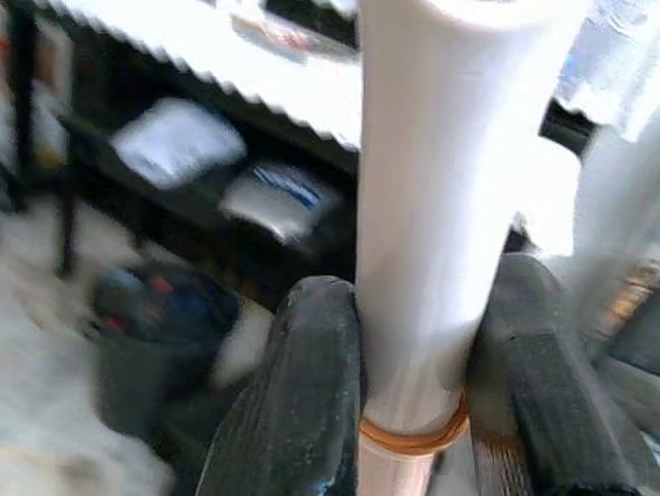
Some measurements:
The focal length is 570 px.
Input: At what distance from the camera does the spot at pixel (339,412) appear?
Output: about 6.4 centimeters
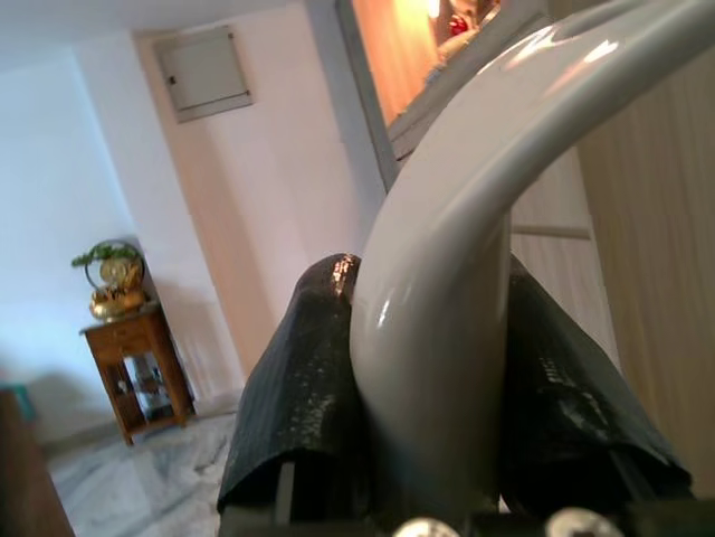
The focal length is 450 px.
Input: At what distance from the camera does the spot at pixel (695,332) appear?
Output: about 85.3 centimeters
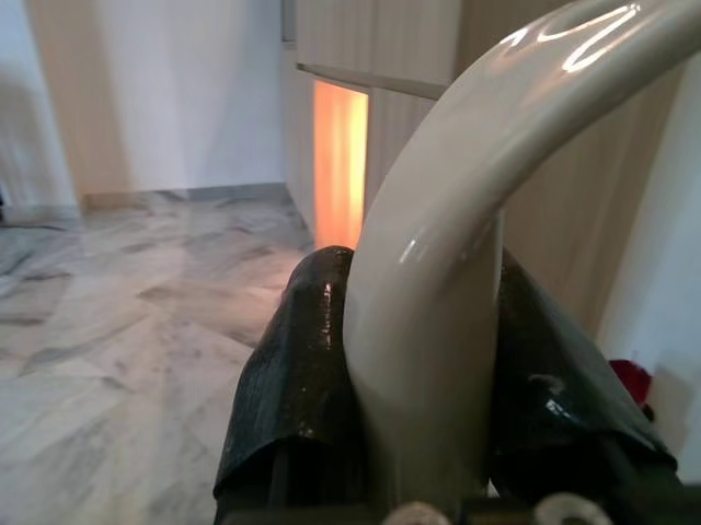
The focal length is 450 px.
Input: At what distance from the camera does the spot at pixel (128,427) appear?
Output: about 101.5 centimeters
